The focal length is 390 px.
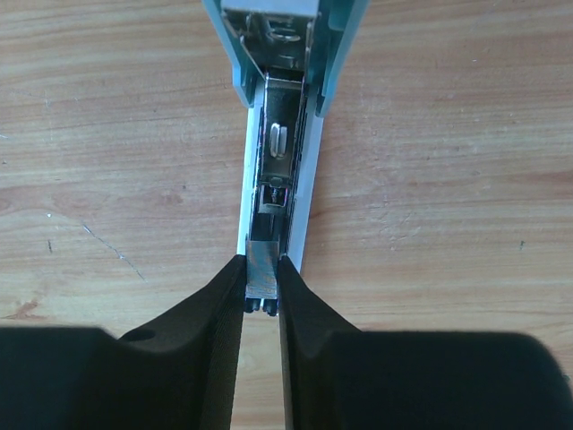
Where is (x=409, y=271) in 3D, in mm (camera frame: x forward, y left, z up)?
(182, -58, -27)

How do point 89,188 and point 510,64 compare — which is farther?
point 89,188

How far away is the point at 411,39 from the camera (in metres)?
0.147

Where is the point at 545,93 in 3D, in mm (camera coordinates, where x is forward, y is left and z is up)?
(151, -101, 47)

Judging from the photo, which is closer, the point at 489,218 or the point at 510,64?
the point at 510,64

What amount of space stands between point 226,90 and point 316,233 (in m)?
0.073

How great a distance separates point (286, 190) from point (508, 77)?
9.7cm

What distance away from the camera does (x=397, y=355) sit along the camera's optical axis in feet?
0.108

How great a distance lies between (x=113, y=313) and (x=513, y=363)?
0.206m

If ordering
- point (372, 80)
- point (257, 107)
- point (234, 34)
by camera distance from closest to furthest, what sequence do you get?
point (234, 34) → point (257, 107) → point (372, 80)

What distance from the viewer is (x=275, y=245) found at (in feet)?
0.480

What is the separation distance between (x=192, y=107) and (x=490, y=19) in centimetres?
11.9

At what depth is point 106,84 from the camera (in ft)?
0.522

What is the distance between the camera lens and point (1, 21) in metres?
0.152

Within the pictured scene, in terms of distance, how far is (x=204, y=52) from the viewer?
0.500 ft

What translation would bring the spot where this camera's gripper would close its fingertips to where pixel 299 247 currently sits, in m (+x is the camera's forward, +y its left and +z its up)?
(0.024, -0.016, 0.004)

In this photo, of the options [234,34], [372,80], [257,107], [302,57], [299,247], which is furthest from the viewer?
[299,247]

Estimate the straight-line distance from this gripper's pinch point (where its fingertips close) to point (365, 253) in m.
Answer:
0.056

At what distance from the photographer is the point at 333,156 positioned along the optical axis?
0.165 metres

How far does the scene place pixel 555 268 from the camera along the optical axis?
0.177m

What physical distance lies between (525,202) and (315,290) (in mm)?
100

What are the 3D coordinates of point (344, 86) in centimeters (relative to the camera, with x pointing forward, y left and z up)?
(15.4, -2.3, 5.1)

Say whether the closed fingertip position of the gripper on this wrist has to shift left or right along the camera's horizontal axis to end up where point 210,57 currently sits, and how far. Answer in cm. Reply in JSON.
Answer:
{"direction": "left", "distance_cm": 2.1}

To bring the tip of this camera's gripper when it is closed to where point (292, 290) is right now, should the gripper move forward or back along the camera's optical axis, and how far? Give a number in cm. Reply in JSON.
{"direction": "back", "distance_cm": 4.4}

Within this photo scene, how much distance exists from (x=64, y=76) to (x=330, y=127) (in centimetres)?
11.5

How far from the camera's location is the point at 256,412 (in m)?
0.220

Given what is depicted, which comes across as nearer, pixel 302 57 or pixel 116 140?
pixel 302 57
